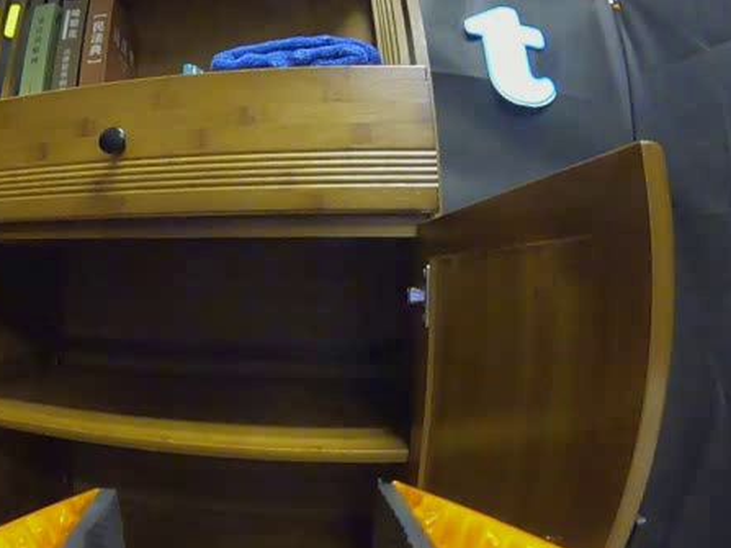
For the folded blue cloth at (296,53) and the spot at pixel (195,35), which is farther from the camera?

the spot at pixel (195,35)

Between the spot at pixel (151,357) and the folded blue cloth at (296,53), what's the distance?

roughly 23.0 inches

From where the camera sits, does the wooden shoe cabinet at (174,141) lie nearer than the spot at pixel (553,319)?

no

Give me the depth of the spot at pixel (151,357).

roughly 31.2 inches

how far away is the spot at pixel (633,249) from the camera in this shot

roughly 6.7 inches

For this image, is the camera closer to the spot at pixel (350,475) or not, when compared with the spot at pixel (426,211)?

no

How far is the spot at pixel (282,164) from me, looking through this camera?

roughly 16.7 inches

